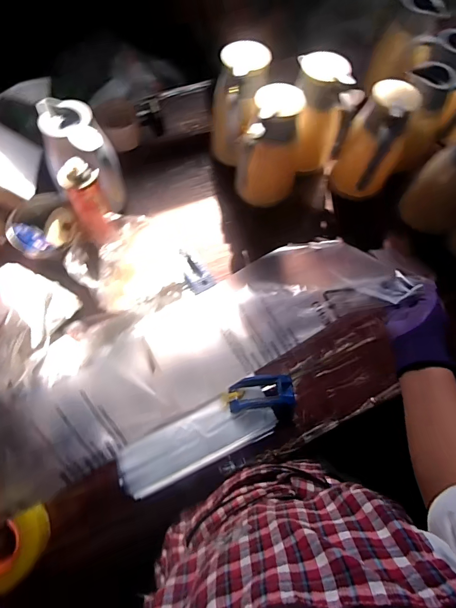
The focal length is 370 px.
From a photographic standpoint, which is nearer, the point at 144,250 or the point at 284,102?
the point at 284,102

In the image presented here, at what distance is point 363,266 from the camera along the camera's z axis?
24.28 inches

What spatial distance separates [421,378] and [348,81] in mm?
623

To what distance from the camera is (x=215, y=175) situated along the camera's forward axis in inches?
36.86

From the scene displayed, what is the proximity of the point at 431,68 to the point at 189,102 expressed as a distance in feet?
1.96

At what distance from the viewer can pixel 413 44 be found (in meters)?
0.91

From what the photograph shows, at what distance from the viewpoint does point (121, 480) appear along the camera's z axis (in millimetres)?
672

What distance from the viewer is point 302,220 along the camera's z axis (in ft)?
2.96

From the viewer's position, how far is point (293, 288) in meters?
0.58

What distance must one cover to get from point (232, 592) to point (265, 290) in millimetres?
388

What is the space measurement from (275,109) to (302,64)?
172 mm

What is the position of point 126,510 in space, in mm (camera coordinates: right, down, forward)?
(-216, 440, 780)

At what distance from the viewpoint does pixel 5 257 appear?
85.1cm

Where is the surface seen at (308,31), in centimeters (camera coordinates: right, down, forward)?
(32.2, -108.8, 146.3)

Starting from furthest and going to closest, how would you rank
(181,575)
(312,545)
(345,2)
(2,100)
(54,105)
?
1. (345,2)
2. (2,100)
3. (54,105)
4. (181,575)
5. (312,545)

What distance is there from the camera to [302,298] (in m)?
0.57

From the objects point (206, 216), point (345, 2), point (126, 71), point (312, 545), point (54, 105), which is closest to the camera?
point (312, 545)

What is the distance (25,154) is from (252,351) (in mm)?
697

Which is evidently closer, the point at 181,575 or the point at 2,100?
the point at 181,575

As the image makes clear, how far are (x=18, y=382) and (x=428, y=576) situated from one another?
660 millimetres

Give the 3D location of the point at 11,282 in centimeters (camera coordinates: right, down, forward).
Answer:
(-41.6, -4.1, 70.5)

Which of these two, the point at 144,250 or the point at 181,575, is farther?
the point at 144,250

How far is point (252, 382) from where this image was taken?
2.352 feet
